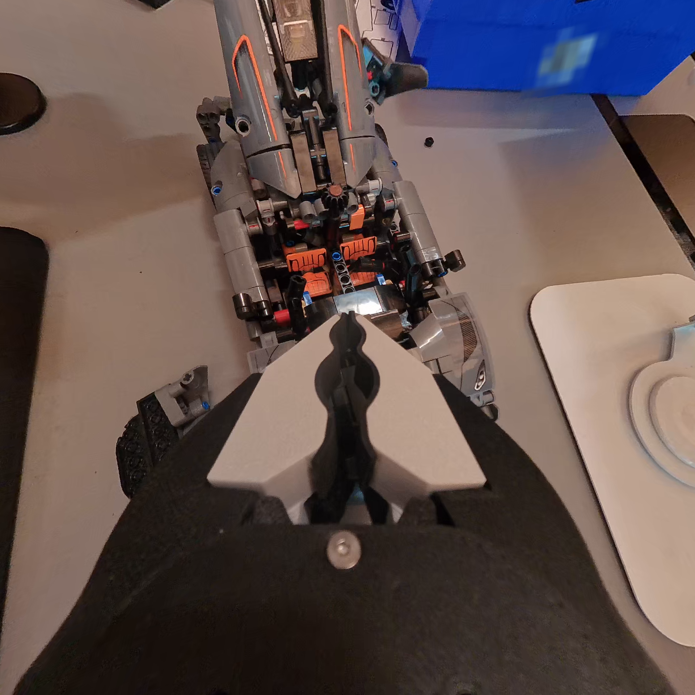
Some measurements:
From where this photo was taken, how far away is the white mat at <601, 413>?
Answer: Approximately 20.0 cm
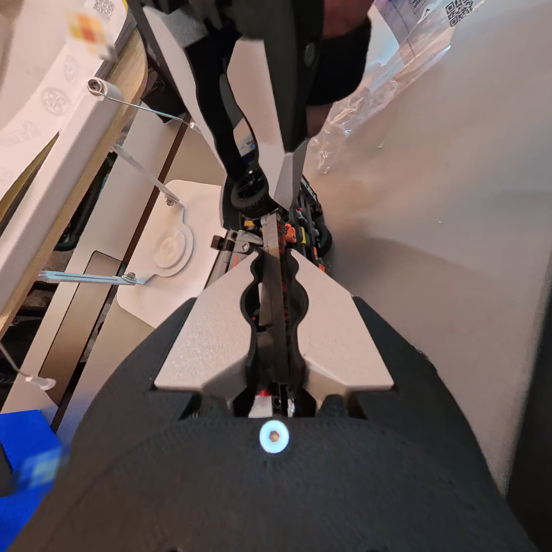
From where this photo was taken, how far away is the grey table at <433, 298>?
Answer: Approximately 21.0 cm
